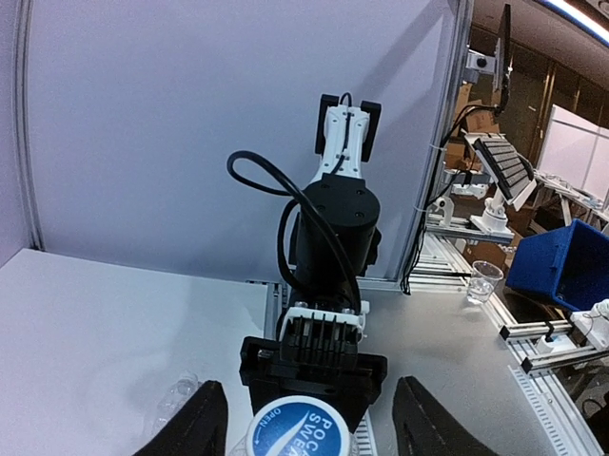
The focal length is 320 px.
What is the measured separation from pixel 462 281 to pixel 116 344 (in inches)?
34.06

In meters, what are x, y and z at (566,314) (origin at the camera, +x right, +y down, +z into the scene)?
(0.950, 0.326, 0.848)

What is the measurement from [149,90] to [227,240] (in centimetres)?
38.0

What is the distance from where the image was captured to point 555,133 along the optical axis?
292.7 centimetres

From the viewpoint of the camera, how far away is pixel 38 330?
0.464 meters

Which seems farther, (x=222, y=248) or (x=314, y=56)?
(x=222, y=248)

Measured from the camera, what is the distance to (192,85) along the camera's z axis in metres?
0.596

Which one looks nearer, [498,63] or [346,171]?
[346,171]

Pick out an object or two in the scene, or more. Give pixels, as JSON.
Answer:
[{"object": "cap", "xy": [297, 429]}]

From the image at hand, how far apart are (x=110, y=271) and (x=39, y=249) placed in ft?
0.947

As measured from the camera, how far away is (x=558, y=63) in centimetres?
286.7

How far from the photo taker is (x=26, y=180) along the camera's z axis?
63.0cm

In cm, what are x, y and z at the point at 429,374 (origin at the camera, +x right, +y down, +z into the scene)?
(24.5, 28.3, 52.8)

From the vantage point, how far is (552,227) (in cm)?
264.4

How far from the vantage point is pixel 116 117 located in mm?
605

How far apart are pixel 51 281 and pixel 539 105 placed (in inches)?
184.49

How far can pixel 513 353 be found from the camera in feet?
1.882

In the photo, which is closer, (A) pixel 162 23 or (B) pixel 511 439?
(B) pixel 511 439
